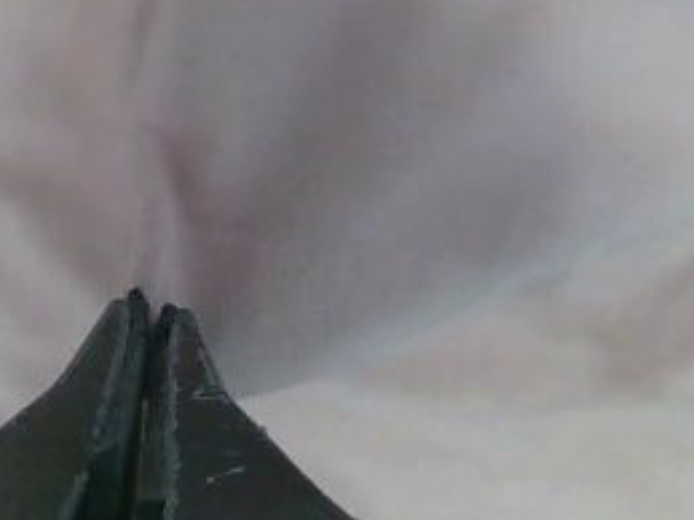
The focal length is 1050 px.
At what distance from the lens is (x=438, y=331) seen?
0.22m

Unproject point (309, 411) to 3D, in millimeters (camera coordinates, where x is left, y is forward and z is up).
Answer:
(9, 231, -33)

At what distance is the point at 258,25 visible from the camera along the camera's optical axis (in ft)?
0.57

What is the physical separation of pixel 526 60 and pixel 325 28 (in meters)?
0.04

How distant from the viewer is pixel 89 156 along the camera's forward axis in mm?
182

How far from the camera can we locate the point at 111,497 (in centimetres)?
8.1

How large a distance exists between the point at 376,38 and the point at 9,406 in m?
0.11

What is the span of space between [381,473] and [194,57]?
0.376ft

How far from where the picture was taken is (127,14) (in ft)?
0.55

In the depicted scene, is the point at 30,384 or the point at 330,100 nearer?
the point at 330,100

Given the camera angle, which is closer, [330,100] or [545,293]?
[330,100]

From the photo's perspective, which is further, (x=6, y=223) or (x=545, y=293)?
(x=545, y=293)

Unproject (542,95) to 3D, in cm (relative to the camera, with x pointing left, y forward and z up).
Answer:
(-3.3, 18.7, 2.9)

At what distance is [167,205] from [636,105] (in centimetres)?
8.5

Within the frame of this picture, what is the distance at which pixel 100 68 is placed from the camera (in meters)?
0.17

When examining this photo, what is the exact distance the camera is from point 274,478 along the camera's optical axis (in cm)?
8.8

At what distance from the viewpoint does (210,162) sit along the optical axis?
0.19 meters

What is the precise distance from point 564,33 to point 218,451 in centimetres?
11.5

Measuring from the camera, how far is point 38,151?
17.8 centimetres

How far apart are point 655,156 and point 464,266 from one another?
0.04m

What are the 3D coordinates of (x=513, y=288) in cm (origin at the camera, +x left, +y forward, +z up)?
(-3.2, 21.3, -0.5)
